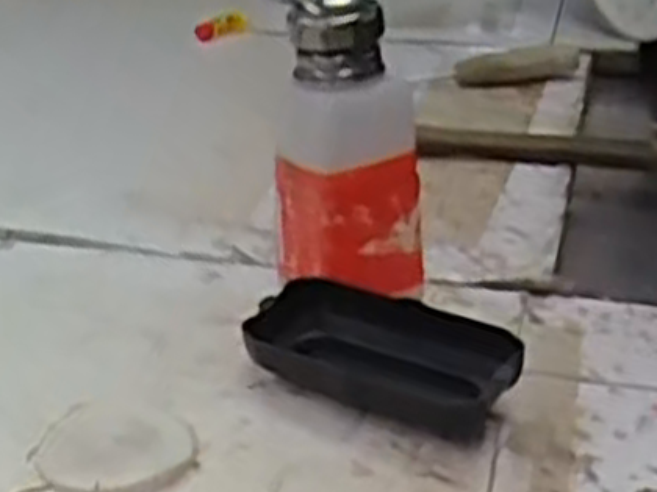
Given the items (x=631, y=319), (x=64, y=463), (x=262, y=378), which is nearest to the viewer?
(x=64, y=463)

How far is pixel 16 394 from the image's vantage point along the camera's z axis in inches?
18.95

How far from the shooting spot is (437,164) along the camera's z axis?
0.70 metres

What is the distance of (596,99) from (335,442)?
53.2 centimetres

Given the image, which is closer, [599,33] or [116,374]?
[116,374]

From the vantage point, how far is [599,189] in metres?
0.72

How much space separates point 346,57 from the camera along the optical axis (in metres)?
0.49

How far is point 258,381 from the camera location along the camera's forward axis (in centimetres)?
48.5

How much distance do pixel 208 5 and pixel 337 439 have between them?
67.1 centimetres

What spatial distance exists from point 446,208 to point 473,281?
8.8 cm

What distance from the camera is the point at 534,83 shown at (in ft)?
2.77

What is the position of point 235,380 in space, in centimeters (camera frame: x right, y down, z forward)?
(-3.9, 5.6, 48.9)

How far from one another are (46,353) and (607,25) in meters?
0.58

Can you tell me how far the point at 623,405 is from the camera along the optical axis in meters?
0.47

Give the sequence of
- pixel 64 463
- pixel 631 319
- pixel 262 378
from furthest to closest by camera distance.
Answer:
pixel 631 319
pixel 262 378
pixel 64 463

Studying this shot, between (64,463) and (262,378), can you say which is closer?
(64,463)

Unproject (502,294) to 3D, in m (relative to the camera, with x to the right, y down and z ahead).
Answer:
(0.083, 0.023, 0.558)

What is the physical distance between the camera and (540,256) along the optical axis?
603mm

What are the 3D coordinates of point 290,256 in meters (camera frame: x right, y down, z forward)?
(-0.018, 0.005, 0.539)

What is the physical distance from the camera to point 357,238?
1.684ft

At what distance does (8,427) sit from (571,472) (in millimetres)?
219

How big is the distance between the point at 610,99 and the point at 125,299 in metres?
0.50

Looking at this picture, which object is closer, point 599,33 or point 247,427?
point 247,427
